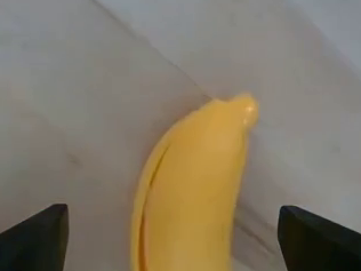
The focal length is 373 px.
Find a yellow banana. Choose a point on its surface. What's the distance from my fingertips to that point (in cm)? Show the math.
Where the fingertips would meet: pixel (175, 219), depth ≈ 10.9 cm
Yellow banana: pixel (191, 223), depth ≈ 12.3 cm
Forward = object depth − fingertip depth = 12.3 − 10.9 = 1.4 cm
Right of the fingertips ≈ 0.7 cm
Down from the fingertips ≈ 0.4 cm
Total distance = √(forward² + right² + down²) = √(1.4² + 0.7² + 0.4²) = 1.6 cm
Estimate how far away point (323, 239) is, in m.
0.08
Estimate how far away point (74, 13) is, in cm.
12.4
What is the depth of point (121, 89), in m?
0.13
